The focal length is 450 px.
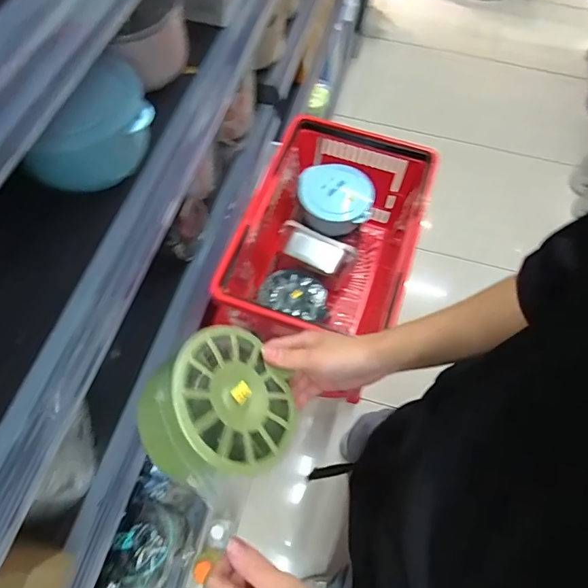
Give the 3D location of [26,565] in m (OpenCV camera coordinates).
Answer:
(-0.324, 0.328, 0.558)

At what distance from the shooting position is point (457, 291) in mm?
1697

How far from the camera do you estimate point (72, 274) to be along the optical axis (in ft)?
2.478

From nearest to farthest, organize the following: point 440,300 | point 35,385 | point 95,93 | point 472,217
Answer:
point 95,93 → point 35,385 → point 440,300 → point 472,217

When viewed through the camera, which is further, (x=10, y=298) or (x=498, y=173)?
(x=498, y=173)

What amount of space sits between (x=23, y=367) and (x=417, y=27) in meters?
2.353

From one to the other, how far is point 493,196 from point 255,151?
1.397m

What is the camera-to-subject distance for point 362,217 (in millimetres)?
950

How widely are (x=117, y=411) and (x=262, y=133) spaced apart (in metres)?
0.638

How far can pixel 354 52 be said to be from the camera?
77.95 inches

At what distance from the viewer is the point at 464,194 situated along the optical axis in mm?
1985

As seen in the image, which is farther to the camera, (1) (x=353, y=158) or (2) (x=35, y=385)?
(1) (x=353, y=158)

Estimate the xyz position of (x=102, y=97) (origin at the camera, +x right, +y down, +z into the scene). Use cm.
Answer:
(-20.2, -20.9, 46.5)

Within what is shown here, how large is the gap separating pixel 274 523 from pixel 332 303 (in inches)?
56.31

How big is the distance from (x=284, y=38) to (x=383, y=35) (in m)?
1.447

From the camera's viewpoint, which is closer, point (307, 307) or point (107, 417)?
point (107, 417)

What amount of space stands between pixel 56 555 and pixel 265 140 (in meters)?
0.836

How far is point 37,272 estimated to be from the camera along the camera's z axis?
730 millimetres

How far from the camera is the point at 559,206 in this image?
1.969 metres

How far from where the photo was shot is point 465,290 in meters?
1.691

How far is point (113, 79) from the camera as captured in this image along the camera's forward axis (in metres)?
0.478

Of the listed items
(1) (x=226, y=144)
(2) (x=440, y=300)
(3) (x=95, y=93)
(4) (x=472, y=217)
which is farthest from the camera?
(4) (x=472, y=217)

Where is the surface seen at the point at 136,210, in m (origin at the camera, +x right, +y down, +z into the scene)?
(-0.263, -0.141, 0.744)
